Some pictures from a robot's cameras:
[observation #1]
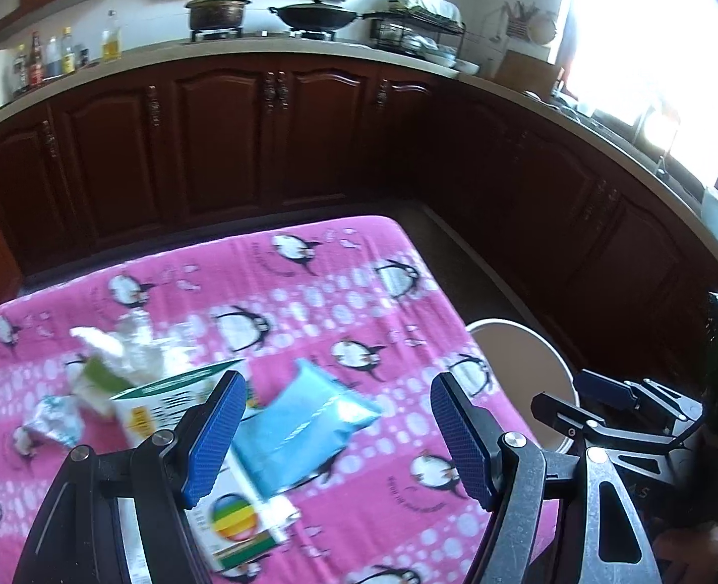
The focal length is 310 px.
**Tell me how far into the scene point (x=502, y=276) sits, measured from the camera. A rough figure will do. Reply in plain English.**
The camera is separated from point (x=502, y=276) by 1259 millimetres.

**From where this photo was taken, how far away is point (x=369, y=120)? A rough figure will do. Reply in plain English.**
The image puts point (x=369, y=120) at a depth of 1145 millimetres.

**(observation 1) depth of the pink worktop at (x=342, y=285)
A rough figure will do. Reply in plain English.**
The depth of the pink worktop at (x=342, y=285) is 356 millimetres.

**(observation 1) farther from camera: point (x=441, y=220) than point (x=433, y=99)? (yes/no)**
Yes.

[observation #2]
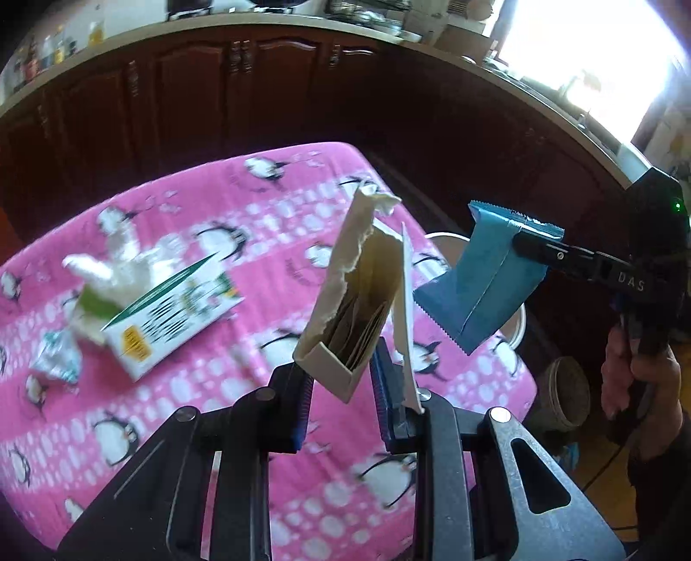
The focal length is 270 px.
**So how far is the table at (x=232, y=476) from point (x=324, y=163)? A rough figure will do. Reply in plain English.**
The table at (x=232, y=476) and point (x=324, y=163) are 357 millimetres apart.

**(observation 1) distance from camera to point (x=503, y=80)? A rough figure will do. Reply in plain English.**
The distance from the camera to point (x=503, y=80) comes out to 1375 millimetres.

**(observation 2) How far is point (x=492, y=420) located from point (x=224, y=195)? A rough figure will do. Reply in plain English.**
Point (x=492, y=420) and point (x=224, y=195) are 310 millimetres apart.

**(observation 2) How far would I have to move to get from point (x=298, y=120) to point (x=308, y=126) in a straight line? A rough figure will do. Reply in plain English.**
distance from point (x=298, y=120) to point (x=308, y=126) is roughly 78 millimetres

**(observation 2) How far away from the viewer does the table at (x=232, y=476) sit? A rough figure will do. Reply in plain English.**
Judging by eye, the table at (x=232, y=476) is 47 millimetres from the camera.

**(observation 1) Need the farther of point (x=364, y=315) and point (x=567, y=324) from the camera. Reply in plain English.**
Between point (x=364, y=315) and point (x=567, y=324), the one lying at greater depth is point (x=567, y=324).

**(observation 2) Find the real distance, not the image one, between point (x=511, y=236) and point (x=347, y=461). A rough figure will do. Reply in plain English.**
The Euclidean distance from point (x=511, y=236) to point (x=347, y=461) measures 211 millimetres.

